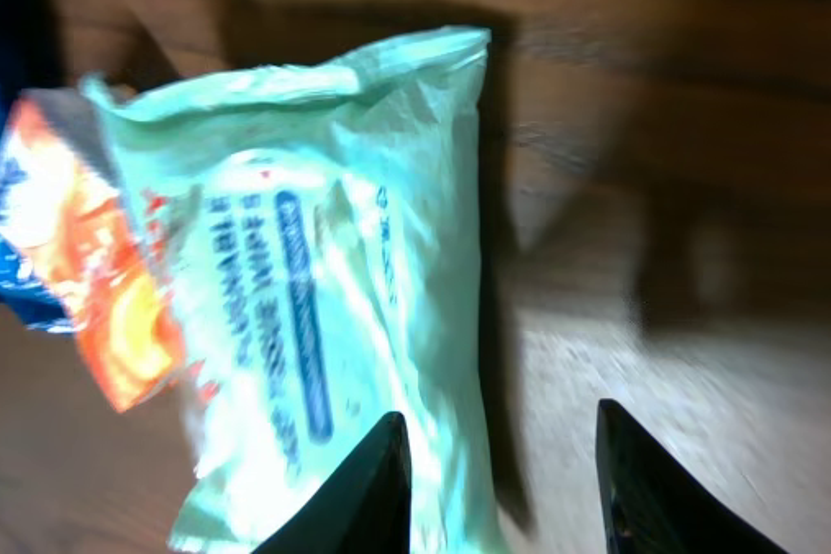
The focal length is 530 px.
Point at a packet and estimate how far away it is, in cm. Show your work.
Location: (54, 212)
Edges: (15, 106), (133, 404)
Size in pixels = sqrt((133 - 15)^2 + (404 - 106)^2) = 321 px
Actual size ≈ 7.7 cm
Distance from the camera = focal length * actual size / size in pixels = 530 * 7.7 / 321 = 12.7 cm
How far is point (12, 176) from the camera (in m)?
0.126
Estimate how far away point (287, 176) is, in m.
0.094
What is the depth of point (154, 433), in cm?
20.5
